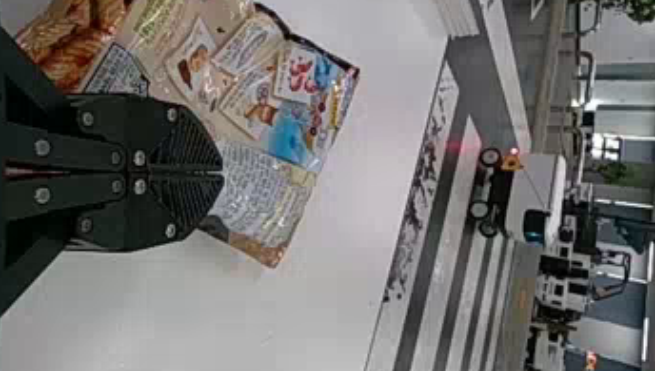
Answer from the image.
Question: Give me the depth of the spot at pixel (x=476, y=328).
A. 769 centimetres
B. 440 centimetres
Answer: B.

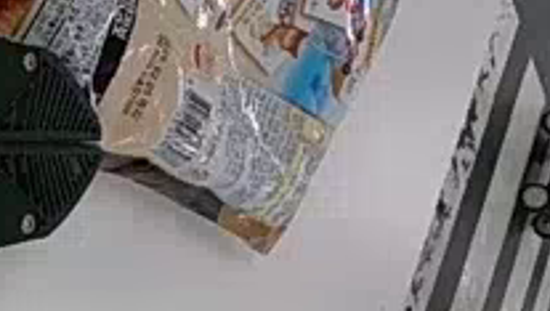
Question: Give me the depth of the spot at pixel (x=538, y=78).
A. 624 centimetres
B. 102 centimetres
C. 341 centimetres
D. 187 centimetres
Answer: C.

